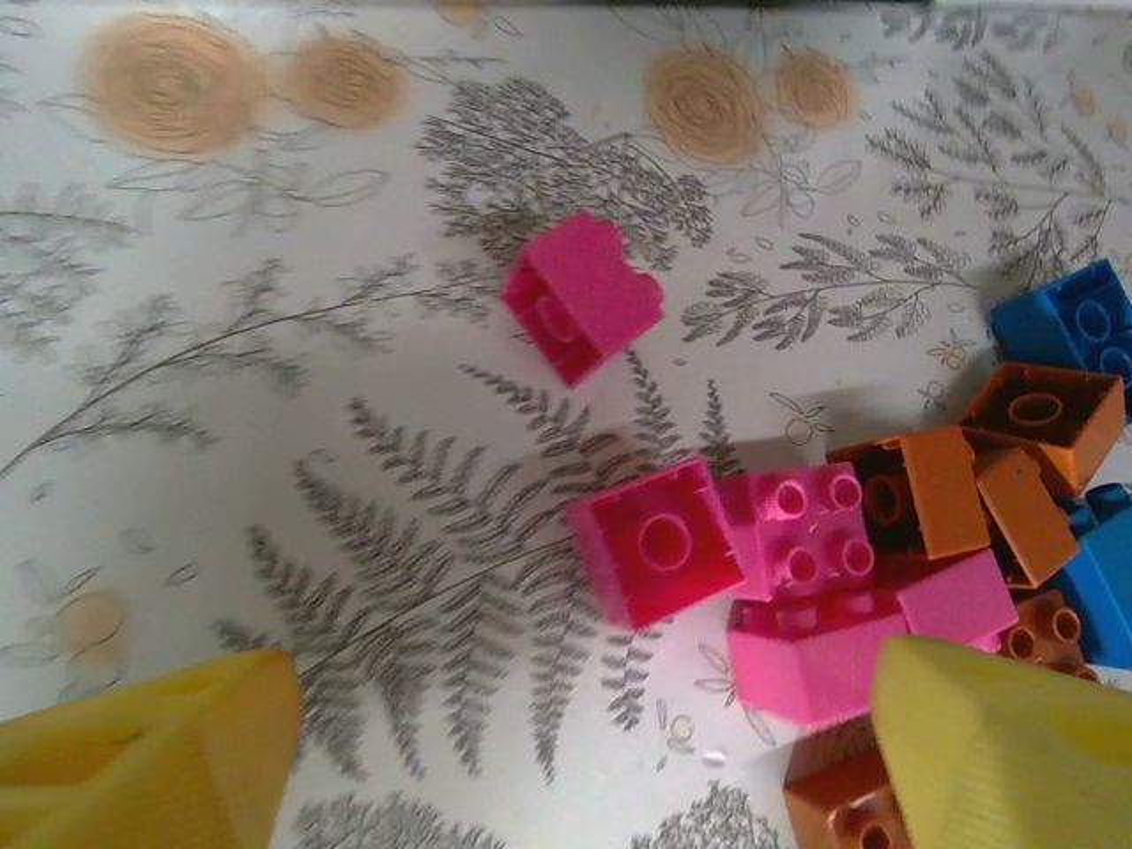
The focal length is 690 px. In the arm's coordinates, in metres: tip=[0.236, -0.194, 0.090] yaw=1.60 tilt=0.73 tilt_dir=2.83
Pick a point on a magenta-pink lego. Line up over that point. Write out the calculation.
Magenta-pink lego: pixel (579, 301)
Going straight down, the gripper lands at: (492, 639)
Gap right in the image ≈ 0.012 m
Gap up in the image ≈ 0.074 m
Image right, in the arm's axes = (cos(yaw), sin(yaw)) = (cos(1.60), sin(1.60)) = (-0.029, 1.000)
Image up, in the arm's axes = (-sin(yaw), cos(yaw)) = (-1.000, -0.029)
Move = gap right · image right + gap up · image up = 0.012 · (-0.029, 1.000) + 0.074 · (-1.000, -0.029) = (-0.074, 0.010) m
Target = tip + move = (0.236, -0.194) + (-0.074, 0.010) = (0.162, -0.184) m
Length of the move = √((-0.074)² + 0.010²) = 0.075 m
Lined up before the move (within 0.02 m)? 0.075 ≥ 0.02, so no
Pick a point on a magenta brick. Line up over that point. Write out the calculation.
Magenta brick: pixel (803, 655)
Going straight down, the gripper lands at: (492, 639)
Gap right in the image ≈ 0.064 m
Gap up in the image ≈ -0.004 m
Image right, in the arm's axes = (cos(yaw), sin(yaw)) = (cos(1.60), sin(1.60)) = (-0.029, 1.000)
Image up, in the arm's axes = (-sin(yaw), cos(yaw)) = (-1.000, -0.029)
Move = gap right · image right + gap up · image up = 0.064 · (-0.029, 1.000) + (-0.004) · (-1.000, -0.029) = (0.002, 0.064) m
Target = tip + move = (0.236, -0.194) + (0.002, 0.064) = (0.238, -0.130) m
Length of the move = √(0.002² + 0.064²) = 0.064 m
Lined up before the move (within 0.02 m)? 0.064 ≥ 0.02, so no
